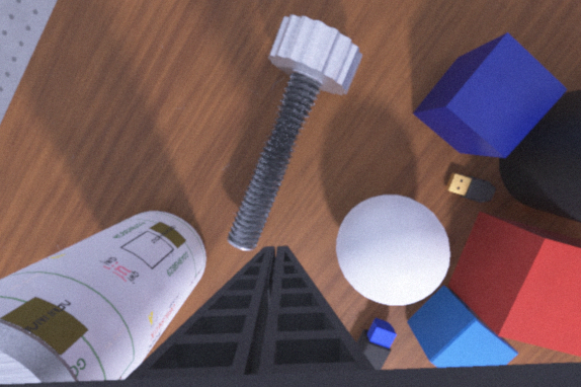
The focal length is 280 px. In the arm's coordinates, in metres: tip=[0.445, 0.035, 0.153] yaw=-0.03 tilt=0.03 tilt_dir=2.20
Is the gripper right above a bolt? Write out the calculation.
Bolt: at (311, 70)
Spot straight below the gripper: (285, 214)
Offset right in the picture ≈ 0.018 m
Offset up in the picture ≈ 0.087 m
Picture right, in the arm's axes = (cos(yaw), sin(yaw)) = (cos(-0.03), sin(-0.03)) = (1.000, -0.030)
Picture up, in the arm's axes = (-sin(yaw), cos(yaw)) = (0.030, 1.000)
Move = offset right × picture right + offset up × picture up = 0.018 × (1.000, -0.030) + 0.087 × (0.030, 1.000) = (0.021, 0.086) m
Target = tip + move = (0.445, 0.035) + (0.021, 0.086) = (0.466, 0.121) m
Distance to move = √(0.021² + 0.086²) = 0.089 m
Lined up (within 0.02 m)? 0.089 ≥ 0.02, so no
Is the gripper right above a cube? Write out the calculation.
Cube: at (490, 98)
Spot straight below the gripper: (285, 214)
Offset right in the picture ≈ 0.109 m
Offset up in the picture ≈ 0.070 m
Picture right, in the arm's axes = (cos(yaw), sin(yaw)) = (cos(-0.03), sin(-0.03)) = (1.000, -0.030)
Picture up, in the arm's axes = (-sin(yaw), cos(yaw)) = (0.030, 1.000)
Move = offset right × picture right + offset up × picture up = 0.109 × (1.000, -0.030) + 0.070 × (0.030, 1.000) = (0.111, 0.067) m
Target = tip + move = (0.445, 0.035) + (0.111, 0.067) = (0.556, 0.102) m
Distance to move = √(0.111² + 0.067²) = 0.130 m
Lined up (within 0.02 m)? 0.130 ≥ 0.02, so no
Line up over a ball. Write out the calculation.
Ball: at (393, 249)
Spot straight below the gripper: (285, 214)
Offset right in the picture ≈ 0.057 m
Offset up in the picture ≈ -0.002 m
Picture right, in the arm's axes = (cos(yaw), sin(yaw)) = (cos(-0.03), sin(-0.03)) = (1.000, -0.030)
Picture up, in the arm's axes = (-sin(yaw), cos(yaw)) = (0.030, 1.000)
Move = offset right × picture right + offset up × picture up = 0.057 × (1.000, -0.030) + (-0.002) × (0.030, 1.000) = (0.057, -0.004) m
Target = tip + move = (0.445, 0.035) + (0.057, -0.004) = (0.502, 0.031) m
Distance to move = √(0.057² + (-0.004)²) = 0.057 m
Lined up to begin with (within 0.02 m)? 0.057 ≥ 0.02, so no
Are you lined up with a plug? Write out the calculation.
Plug: at (377, 342)
Spot straight below the gripper: (285, 214)
Offset right in the picture ≈ 0.064 m
Offset up in the picture ≈ -0.096 m
Picture right, in the arm's axes = (cos(yaw), sin(yaw)) = (cos(-0.03), sin(-0.03)) = (1.000, -0.030)
Picture up, in the arm's axes = (-sin(yaw), cos(yaw)) = (0.030, 1.000)
Move = offset right × picture right + offset up × picture up = 0.064 × (1.000, -0.030) + (-0.096) × (0.030, 1.000) = (0.061, -0.098) m
Target = tip + move = (0.445, 0.035) + (0.061, -0.098) = (0.506, -0.063) m
Distance to move = √(0.061² + (-0.098)²) = 0.115 m
Lined up (within 0.02 m)? 0.115 ≥ 0.02, so no
